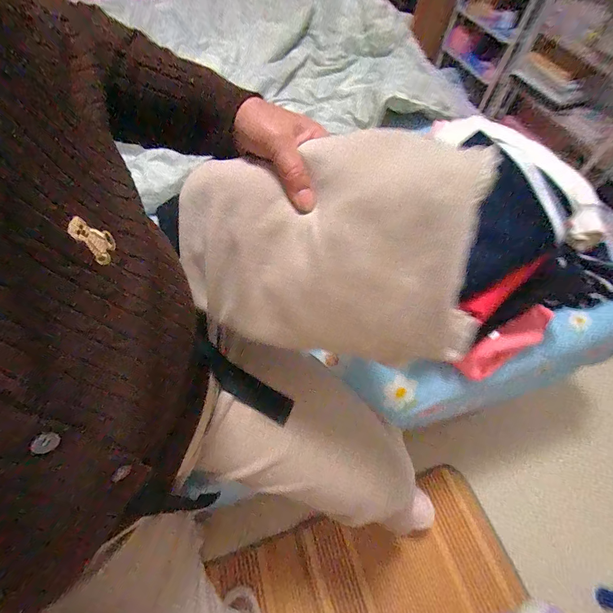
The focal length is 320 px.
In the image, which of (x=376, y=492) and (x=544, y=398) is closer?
(x=376, y=492)

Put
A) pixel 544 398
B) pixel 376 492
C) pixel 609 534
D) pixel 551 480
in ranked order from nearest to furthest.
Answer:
pixel 376 492 < pixel 609 534 < pixel 551 480 < pixel 544 398

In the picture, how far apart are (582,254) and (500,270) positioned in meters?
0.30

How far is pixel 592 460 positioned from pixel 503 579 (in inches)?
20.97

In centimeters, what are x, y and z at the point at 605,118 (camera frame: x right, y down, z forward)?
(125.0, -78.8, 133.3)

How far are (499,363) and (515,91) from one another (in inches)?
70.00

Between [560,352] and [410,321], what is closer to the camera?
[410,321]

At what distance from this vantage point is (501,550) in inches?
34.09

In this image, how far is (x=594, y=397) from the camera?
114.4 cm

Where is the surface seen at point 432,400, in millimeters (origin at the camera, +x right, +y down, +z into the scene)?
(216, 162, 546)

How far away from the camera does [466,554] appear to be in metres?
0.85

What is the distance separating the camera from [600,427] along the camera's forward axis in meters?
1.10

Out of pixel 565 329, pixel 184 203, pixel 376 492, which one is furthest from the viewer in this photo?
pixel 565 329

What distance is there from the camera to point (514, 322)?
53.6 cm

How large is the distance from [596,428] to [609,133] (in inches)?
47.09

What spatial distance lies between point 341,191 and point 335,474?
334 mm

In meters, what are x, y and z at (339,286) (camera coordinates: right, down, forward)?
(0.028, -0.017, 0.268)

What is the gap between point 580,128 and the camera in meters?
1.45

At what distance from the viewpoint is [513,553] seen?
36.64 inches

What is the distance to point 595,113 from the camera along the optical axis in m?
1.36

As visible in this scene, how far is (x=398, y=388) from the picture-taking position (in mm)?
538

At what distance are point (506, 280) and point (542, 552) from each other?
968mm

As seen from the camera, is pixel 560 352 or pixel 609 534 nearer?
pixel 560 352
